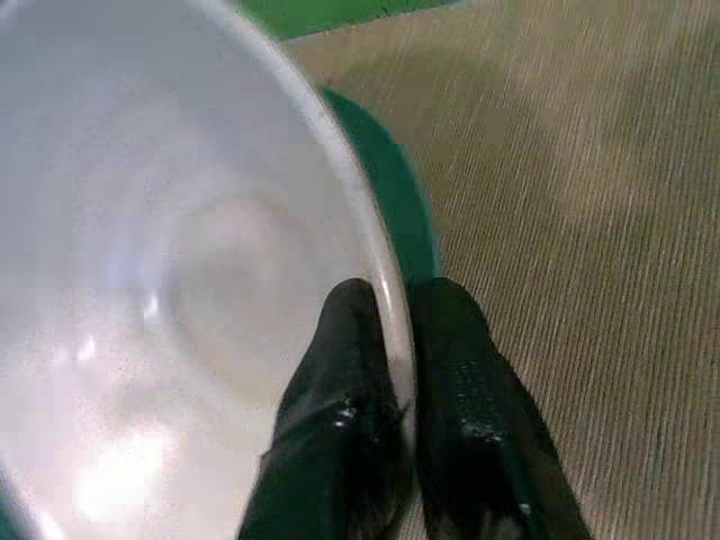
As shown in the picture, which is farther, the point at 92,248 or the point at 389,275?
the point at 92,248

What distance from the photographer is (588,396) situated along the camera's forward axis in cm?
12.8

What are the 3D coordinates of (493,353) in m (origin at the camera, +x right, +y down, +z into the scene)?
(0.020, 0.013, 0.068)

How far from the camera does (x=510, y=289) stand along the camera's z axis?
150mm

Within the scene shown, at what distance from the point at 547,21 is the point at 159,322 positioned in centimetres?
19.1

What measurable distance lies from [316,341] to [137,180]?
0.321ft

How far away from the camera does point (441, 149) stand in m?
0.18

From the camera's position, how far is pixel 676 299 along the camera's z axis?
130mm

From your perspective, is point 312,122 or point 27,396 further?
point 27,396

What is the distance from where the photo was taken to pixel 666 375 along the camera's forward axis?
0.404 feet

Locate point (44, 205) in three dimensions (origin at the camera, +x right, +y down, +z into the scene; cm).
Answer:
(-10.0, -1.9, 14.3)

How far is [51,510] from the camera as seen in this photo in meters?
0.15

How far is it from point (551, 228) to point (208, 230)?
0.11 meters

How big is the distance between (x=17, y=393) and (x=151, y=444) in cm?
5.0

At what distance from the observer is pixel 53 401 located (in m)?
0.15

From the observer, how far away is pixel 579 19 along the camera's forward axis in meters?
0.18

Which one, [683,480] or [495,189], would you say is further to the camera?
[495,189]

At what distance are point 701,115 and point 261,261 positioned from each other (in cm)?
15.1

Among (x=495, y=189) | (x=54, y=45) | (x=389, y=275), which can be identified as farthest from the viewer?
(x=495, y=189)

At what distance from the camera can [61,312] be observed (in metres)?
0.15

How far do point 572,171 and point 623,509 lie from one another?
0.10 metres

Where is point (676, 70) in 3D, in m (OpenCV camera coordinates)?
(0.111, -0.068, 0.160)

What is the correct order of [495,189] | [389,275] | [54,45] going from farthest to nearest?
[495,189] → [54,45] → [389,275]
